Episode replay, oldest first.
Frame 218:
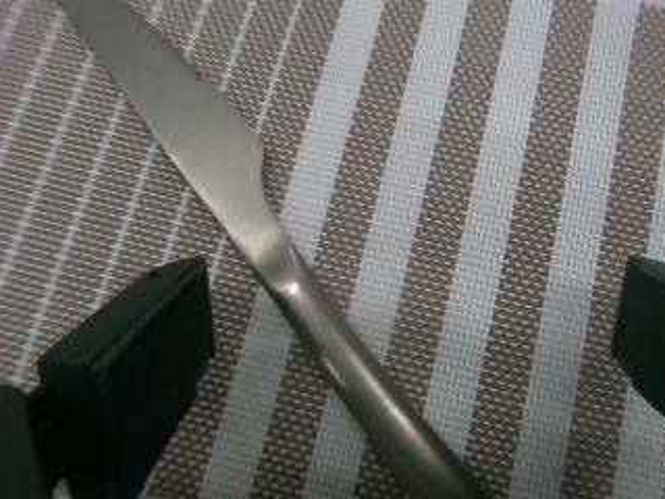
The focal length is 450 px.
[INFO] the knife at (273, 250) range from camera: 0.113 meters
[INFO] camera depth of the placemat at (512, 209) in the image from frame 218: 0.110 meters
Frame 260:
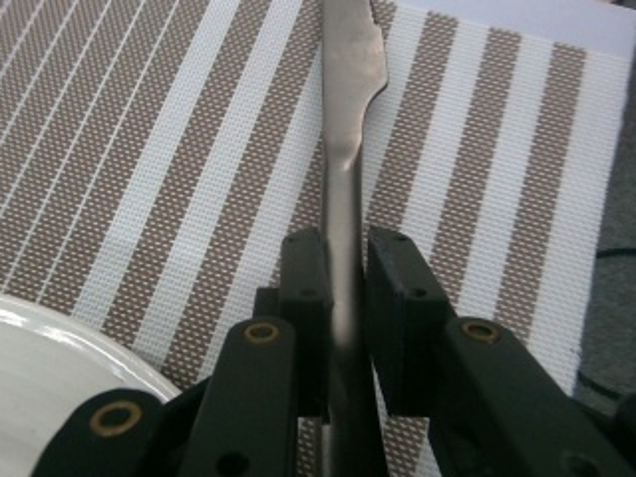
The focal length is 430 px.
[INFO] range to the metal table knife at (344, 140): 0.123 meters
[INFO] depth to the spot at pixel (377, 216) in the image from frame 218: 0.113 meters
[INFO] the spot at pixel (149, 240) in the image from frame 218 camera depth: 0.117 meters
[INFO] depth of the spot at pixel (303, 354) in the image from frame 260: 0.078 meters
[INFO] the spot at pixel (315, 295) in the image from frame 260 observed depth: 0.078 meters
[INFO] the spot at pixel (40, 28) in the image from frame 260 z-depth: 0.159 meters
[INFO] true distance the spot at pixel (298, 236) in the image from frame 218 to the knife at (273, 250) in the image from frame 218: 0.007 meters
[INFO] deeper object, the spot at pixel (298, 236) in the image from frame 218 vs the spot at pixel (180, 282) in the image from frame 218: the spot at pixel (298, 236) in the image from frame 218
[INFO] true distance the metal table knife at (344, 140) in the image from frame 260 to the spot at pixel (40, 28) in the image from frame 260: 0.129 meters
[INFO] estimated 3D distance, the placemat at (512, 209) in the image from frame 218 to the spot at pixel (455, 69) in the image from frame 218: 0.041 meters
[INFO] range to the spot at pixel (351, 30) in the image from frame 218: 0.123 meters
